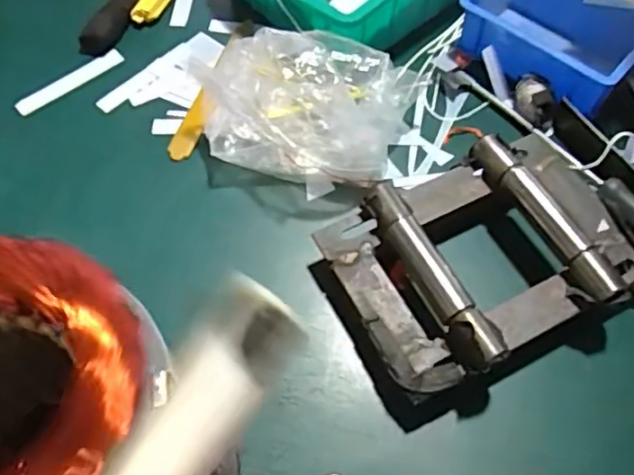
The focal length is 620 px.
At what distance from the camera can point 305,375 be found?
0.411 meters

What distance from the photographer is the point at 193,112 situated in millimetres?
503

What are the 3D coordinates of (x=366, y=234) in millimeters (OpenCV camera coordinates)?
(34, -2, 428)

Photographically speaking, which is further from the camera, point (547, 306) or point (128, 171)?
point (128, 171)

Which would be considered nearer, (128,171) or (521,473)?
(521,473)

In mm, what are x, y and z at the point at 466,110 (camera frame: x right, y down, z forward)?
(127, -109, 526)

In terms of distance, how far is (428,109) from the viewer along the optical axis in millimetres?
517

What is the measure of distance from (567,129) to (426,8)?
16.9cm

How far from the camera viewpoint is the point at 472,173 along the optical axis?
1.513 ft

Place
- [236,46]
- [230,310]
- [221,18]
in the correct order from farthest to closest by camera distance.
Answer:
[221,18]
[236,46]
[230,310]

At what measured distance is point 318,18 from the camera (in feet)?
1.572

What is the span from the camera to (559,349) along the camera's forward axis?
41.6 cm

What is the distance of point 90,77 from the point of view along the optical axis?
1.779 feet

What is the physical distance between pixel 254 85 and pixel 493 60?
0.209m

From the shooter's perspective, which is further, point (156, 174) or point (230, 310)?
point (156, 174)

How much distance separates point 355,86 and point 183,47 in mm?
179

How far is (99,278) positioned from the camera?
10.12 inches

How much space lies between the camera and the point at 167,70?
0.542m

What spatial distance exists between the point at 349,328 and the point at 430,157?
15.9 centimetres

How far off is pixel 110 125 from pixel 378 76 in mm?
227

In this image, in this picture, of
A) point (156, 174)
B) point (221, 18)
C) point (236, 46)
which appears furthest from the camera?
point (221, 18)

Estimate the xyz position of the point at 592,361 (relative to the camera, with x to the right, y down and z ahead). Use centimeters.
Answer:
(18.2, 8.2, 41.4)
